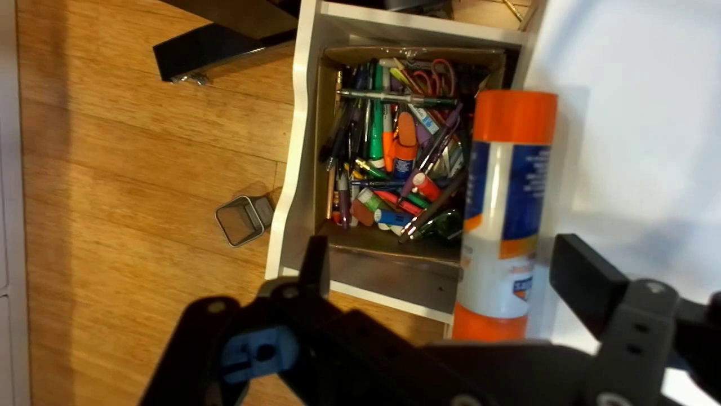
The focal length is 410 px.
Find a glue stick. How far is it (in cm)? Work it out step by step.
Position in the image: (506, 217)
Edge pixels: (464, 212), (541, 220)
Size in the image = √((541 - 464)² + (220 - 212)²) = 77 px
True size ≈ 3.2 cm
Distance from the camera = focal length · true size / size in the image = 410 · 3.2 / 77 = 17.0 cm
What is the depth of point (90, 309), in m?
1.253
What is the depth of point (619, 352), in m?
0.083
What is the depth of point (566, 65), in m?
0.165
